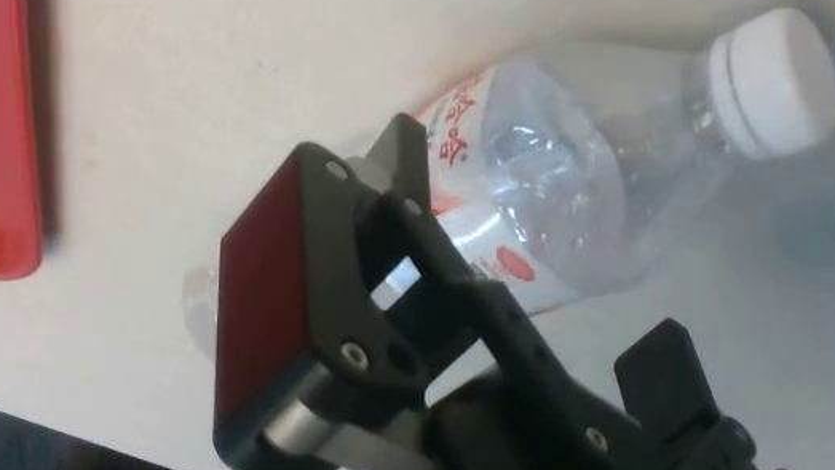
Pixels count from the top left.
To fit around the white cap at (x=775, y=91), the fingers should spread 0.030 m.
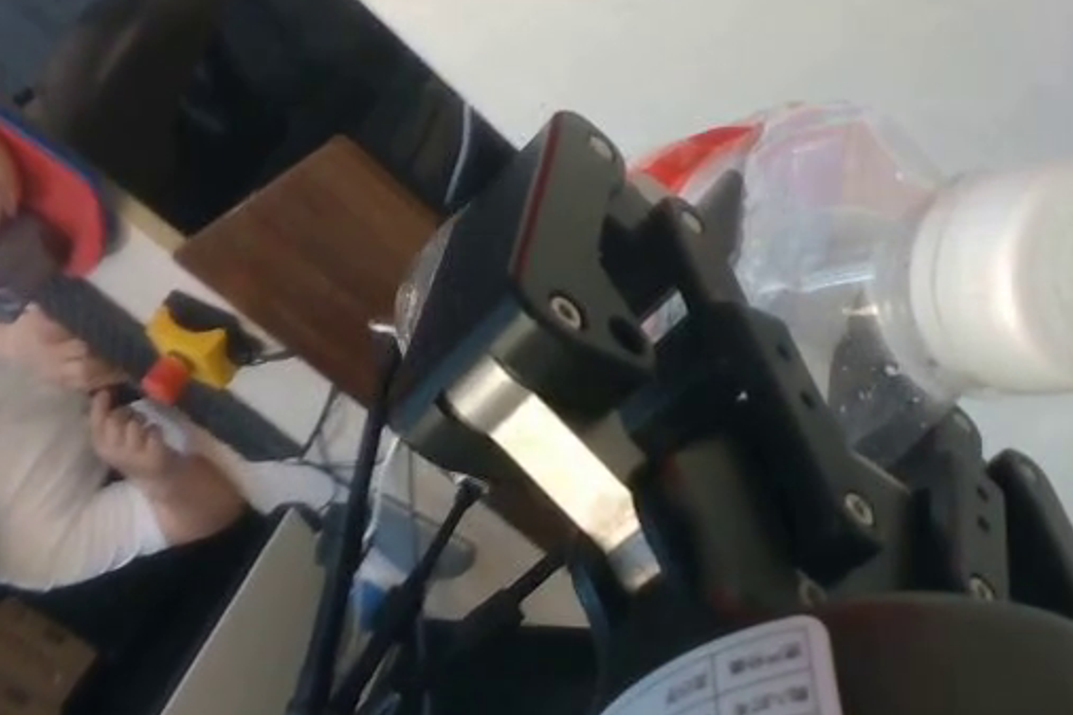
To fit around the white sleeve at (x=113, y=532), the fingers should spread 0.107 m.
